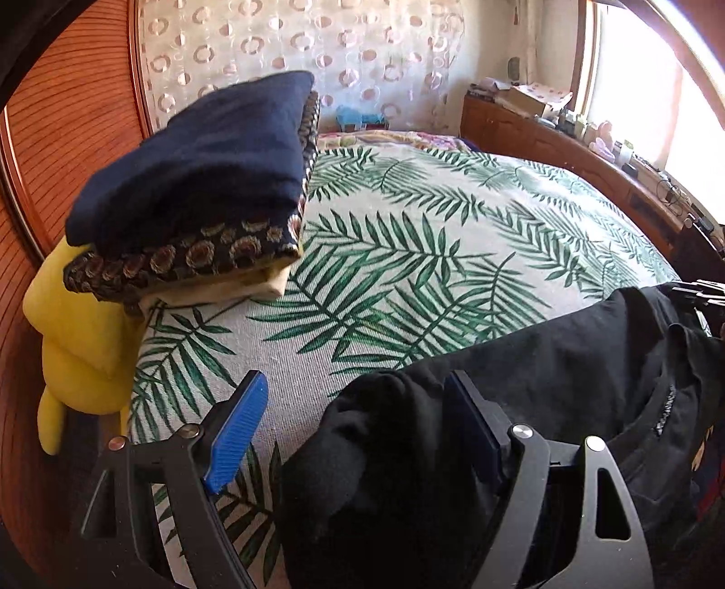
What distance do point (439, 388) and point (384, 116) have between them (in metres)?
2.033

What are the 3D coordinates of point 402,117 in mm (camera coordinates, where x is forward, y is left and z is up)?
(1643, -327, 1335)

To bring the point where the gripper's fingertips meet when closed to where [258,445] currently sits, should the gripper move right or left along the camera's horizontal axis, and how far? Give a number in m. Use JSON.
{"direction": "left", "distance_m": 0.040}

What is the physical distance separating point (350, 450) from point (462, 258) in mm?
149

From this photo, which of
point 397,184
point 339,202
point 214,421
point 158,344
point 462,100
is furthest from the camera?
point 462,100

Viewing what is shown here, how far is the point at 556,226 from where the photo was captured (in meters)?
0.234

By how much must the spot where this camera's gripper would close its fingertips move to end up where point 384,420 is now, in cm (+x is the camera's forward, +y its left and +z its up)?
(-2.7, -1.1, -1.0)

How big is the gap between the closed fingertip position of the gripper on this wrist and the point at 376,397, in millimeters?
24

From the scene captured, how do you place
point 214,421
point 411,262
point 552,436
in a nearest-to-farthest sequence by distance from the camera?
point 214,421
point 552,436
point 411,262

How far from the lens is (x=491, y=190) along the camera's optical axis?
268 mm

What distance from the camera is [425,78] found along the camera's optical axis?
1429mm

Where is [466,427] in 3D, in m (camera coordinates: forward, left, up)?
(0.086, -0.039, -0.043)

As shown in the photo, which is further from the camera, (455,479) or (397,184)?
(397,184)

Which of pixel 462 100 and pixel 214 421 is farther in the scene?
pixel 462 100

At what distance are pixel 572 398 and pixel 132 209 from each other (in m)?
0.238

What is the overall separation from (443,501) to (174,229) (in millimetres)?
160

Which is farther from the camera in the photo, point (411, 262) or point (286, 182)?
point (411, 262)

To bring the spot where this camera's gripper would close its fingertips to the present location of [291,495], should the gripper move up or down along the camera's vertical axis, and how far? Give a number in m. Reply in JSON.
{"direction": "down", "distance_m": 0.028}

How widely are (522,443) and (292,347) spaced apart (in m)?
0.108

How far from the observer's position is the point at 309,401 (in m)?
0.117

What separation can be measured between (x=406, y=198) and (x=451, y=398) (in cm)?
19.2

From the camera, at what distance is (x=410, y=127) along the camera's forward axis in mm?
1705

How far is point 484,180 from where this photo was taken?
28.7 centimetres

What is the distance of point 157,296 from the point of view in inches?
5.52

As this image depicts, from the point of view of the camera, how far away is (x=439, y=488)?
83mm

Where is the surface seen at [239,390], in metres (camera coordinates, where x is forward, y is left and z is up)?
(0.095, 0.044, -0.031)

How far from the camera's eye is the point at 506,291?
16.8 centimetres
